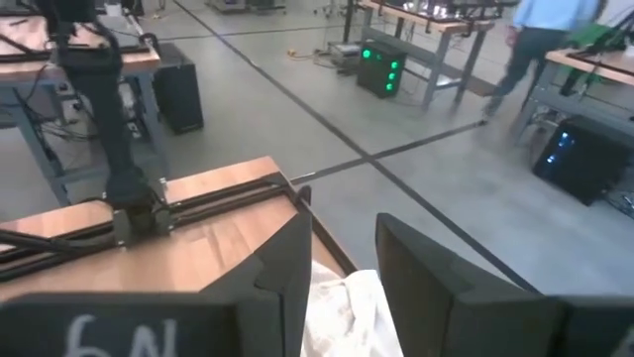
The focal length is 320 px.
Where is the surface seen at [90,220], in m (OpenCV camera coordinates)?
(-0.549, 0.103, 0.779)

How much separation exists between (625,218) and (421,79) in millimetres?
2122

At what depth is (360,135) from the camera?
2898mm

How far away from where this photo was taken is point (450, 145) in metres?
2.865

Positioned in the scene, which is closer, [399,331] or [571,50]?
[399,331]

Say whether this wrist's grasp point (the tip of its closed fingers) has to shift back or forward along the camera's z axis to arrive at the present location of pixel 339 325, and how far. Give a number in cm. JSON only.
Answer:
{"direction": "forward", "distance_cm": 47.6}

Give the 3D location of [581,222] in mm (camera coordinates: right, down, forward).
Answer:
(1807, 301, 2162)

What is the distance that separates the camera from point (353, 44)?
4.338m

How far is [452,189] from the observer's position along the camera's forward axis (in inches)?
92.54

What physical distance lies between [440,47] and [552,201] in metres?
1.689

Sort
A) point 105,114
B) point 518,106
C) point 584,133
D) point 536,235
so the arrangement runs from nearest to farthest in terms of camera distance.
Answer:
point 105,114 → point 536,235 → point 584,133 → point 518,106

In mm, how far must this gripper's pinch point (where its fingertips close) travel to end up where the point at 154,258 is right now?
733

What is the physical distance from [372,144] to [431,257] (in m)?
2.771

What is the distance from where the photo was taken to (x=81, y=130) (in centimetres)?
235.0

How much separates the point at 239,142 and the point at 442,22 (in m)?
2.172

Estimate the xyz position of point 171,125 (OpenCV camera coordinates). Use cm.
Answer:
(-119.4, -43.8, 266.6)

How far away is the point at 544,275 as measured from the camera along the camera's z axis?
1.792 m

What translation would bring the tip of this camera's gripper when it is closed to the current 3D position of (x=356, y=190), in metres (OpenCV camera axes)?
(0.274, 0.070, 2.163)

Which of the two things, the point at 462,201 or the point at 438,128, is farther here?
the point at 438,128

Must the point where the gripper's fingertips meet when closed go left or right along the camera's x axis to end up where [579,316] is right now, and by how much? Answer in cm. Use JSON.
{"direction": "right", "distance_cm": 1.8}

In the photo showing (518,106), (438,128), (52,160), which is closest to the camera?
(52,160)

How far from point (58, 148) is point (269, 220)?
2093 mm

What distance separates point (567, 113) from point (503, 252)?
1.632 metres

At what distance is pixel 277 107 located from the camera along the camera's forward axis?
3215mm

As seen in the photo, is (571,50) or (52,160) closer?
(52,160)

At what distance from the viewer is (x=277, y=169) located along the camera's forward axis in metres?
0.988

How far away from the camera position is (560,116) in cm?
287.3
